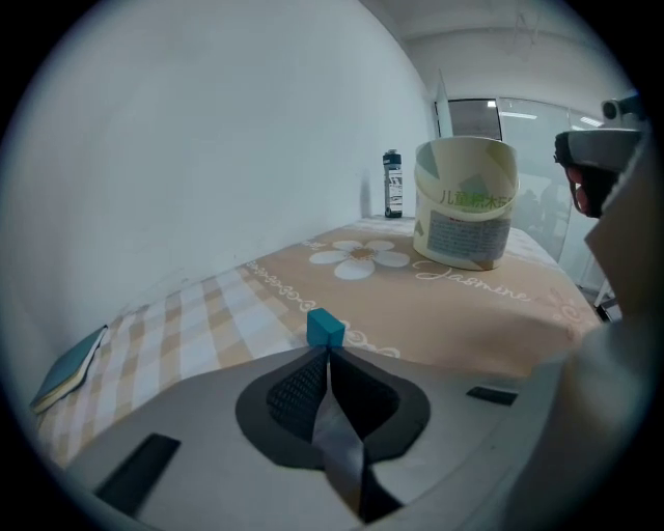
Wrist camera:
The spot at (366, 344) or the spot at (263, 166): which one is farther away from the camera? spot at (263, 166)
What is the Euclidean distance between the spot at (263, 166) and the spot at (380, 201) in cm? Digits only. 56.9
depth from camera for the spot at (321, 225)
I need it in cm. Digits only. 47.2
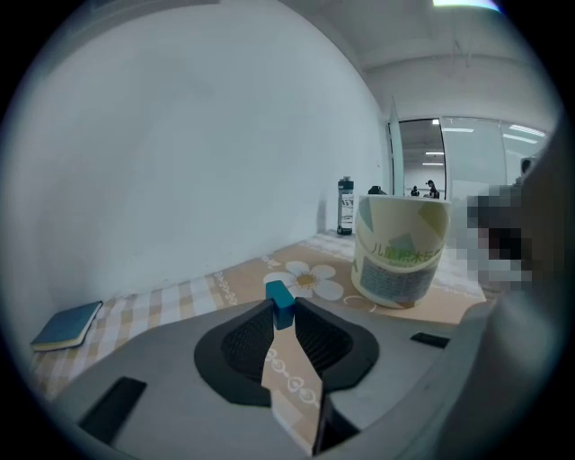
The small teal block at (280, 299) or the cream container at (400, 252): which one is farther away from the camera? cream container
What is the Euclidean distance between the cream container at (400, 252) and the small teal block at (280, 299) in cm? Digits only. 18.6
depth from camera for the spot at (234, 163)
I need it in cm. Digits only. 34.8
